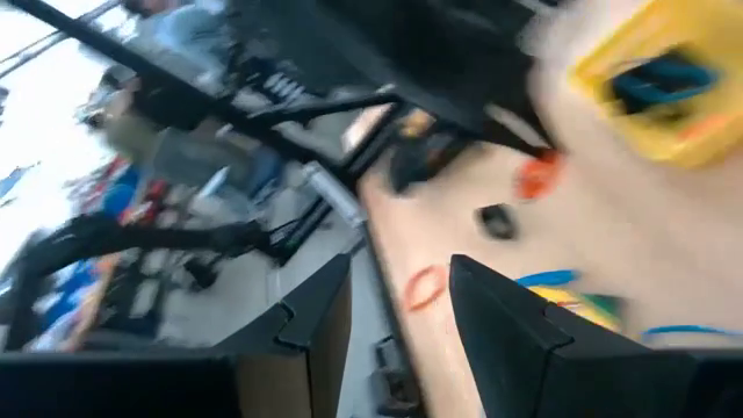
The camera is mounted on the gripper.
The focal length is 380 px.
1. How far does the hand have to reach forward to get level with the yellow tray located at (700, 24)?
Roughly 28.1 cm
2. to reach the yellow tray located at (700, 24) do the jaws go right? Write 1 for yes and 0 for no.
1
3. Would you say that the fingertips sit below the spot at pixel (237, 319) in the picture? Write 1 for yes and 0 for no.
0
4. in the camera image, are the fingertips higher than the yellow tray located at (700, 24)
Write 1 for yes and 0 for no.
0
